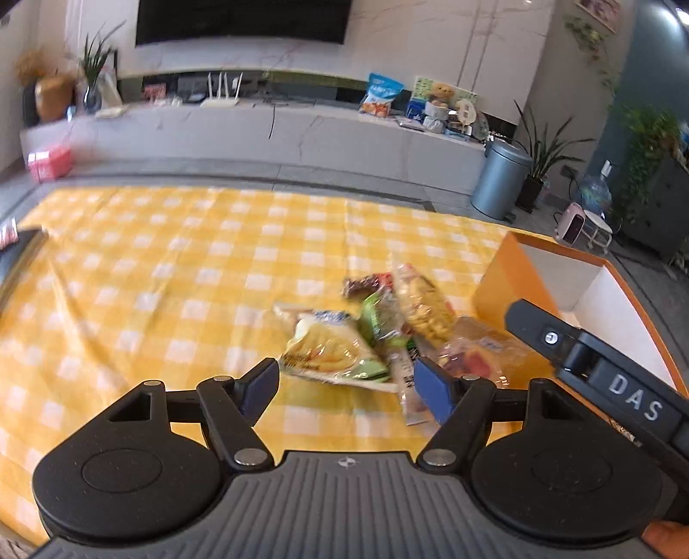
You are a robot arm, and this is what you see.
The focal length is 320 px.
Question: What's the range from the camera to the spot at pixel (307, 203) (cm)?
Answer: 51.8 cm

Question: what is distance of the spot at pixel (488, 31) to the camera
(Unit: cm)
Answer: 118.4 cm

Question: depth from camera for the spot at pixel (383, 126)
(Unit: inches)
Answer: 56.1 in

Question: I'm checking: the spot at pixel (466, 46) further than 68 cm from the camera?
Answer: yes

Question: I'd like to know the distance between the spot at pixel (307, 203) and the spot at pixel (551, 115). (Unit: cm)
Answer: 188.5 cm

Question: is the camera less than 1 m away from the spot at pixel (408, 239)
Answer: yes

